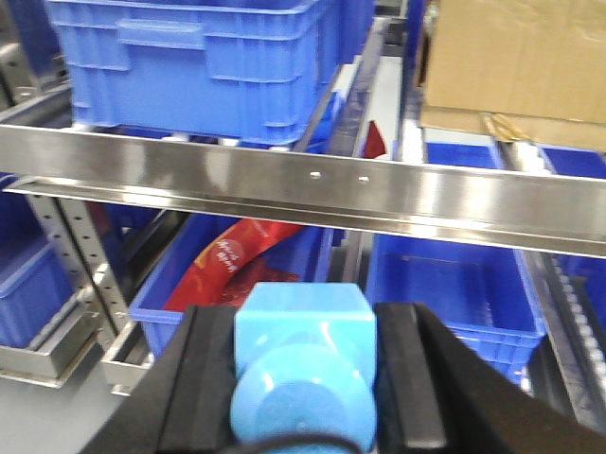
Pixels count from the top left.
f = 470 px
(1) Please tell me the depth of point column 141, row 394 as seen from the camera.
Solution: 0.08 metres
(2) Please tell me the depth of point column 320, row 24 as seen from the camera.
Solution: 0.62 metres
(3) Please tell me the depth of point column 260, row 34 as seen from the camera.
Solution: 0.53 metres
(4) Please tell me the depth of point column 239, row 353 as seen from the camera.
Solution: 0.10 metres
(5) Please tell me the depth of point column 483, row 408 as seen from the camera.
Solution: 0.07 metres
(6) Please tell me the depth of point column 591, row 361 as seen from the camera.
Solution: 0.84 metres
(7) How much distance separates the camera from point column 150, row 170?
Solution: 0.60 metres
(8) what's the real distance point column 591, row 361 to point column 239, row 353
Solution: 0.94 metres
